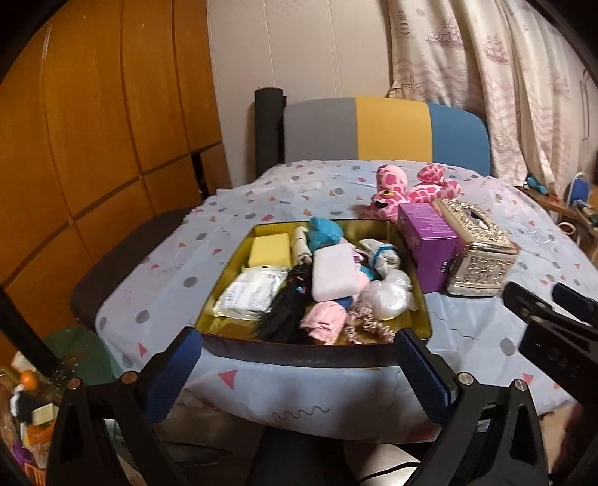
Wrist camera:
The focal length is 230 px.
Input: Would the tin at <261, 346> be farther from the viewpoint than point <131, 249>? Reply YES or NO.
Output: NO
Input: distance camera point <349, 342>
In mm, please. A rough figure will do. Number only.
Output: 259
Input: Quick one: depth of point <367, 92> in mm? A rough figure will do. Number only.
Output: 1023
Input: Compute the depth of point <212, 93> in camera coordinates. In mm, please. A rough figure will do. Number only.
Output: 1145
